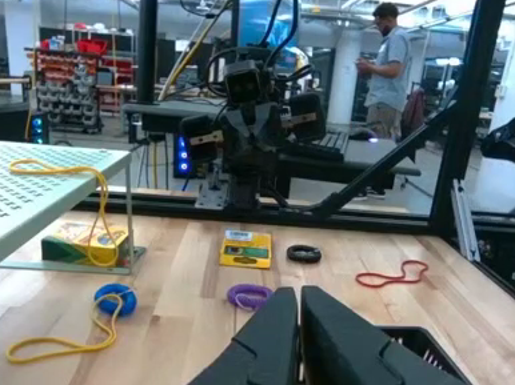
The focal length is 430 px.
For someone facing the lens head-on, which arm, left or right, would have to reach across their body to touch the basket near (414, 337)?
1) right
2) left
1)
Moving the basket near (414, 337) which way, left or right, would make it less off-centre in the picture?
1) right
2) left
2)
